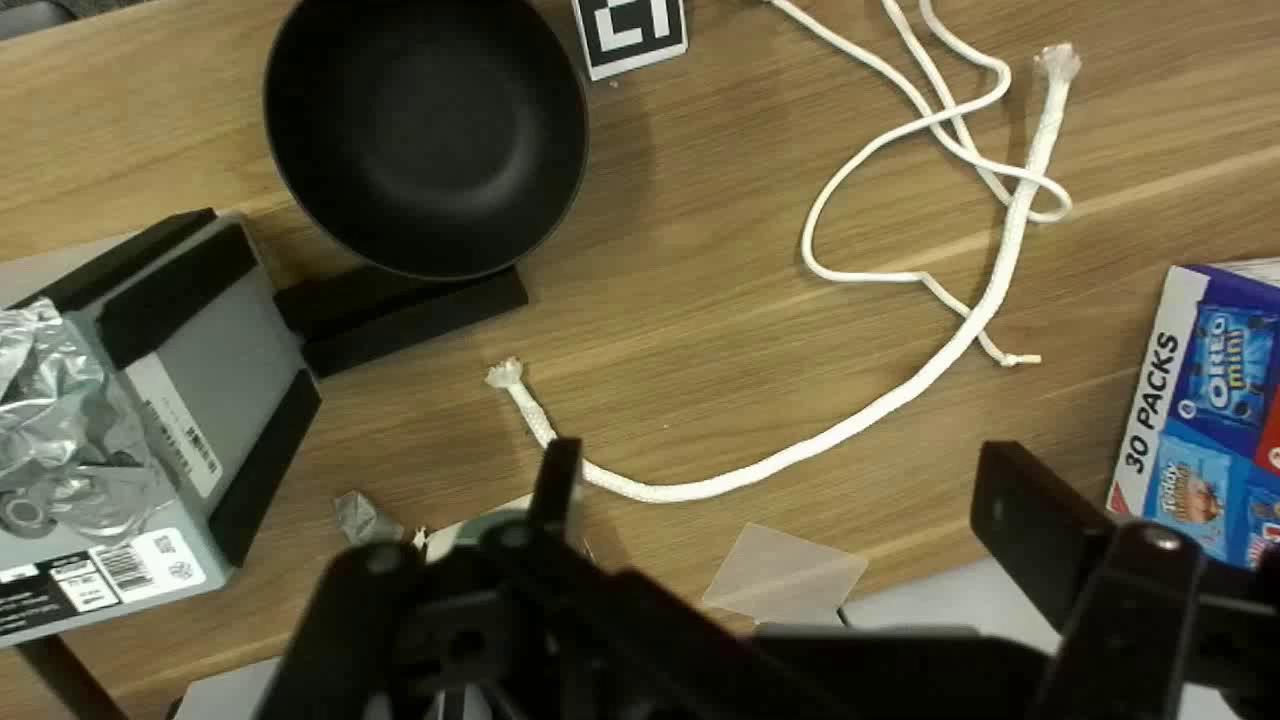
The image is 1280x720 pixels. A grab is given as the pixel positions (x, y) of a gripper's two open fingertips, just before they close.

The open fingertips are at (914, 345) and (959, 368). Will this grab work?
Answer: Yes

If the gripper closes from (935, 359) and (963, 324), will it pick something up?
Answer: No

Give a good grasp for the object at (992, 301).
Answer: [[926, 327], [966, 362]]

